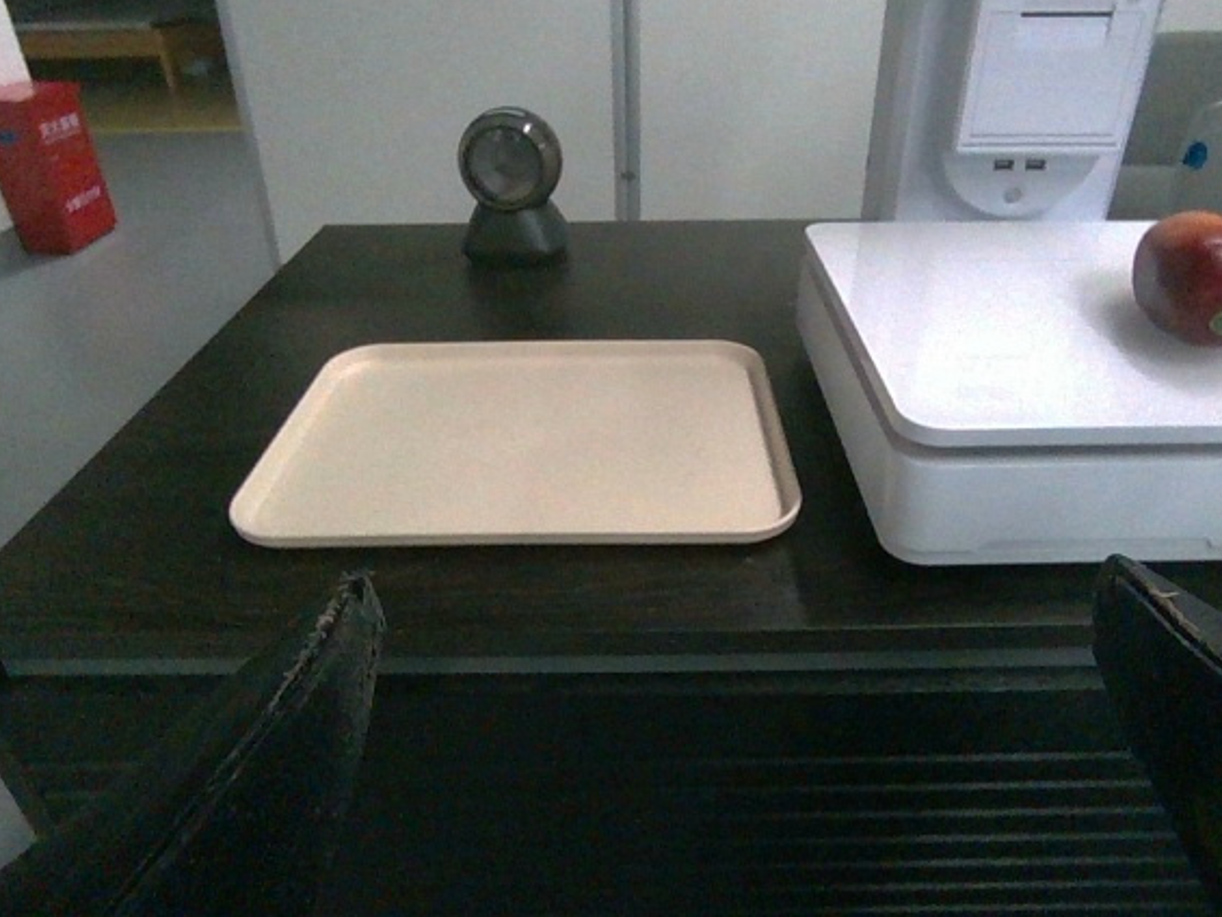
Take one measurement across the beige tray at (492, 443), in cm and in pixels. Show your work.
True span ≈ 30.4 cm
Opposite edges: (268, 446), (783, 440)
Span in pixels = √((783 - 268)² + (446 - 440)²) = 515 px
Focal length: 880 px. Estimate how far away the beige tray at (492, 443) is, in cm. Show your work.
Depth = focal length · true span / span in pixels = 880 · 30.4 / 515 = 51.9 cm
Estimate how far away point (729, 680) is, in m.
0.404
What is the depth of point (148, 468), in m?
0.520
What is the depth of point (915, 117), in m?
0.658
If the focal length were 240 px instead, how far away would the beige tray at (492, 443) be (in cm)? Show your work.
Depth = focal length · true span / span in pixels = 240 · 30.4 / 515 = 14.2 cm
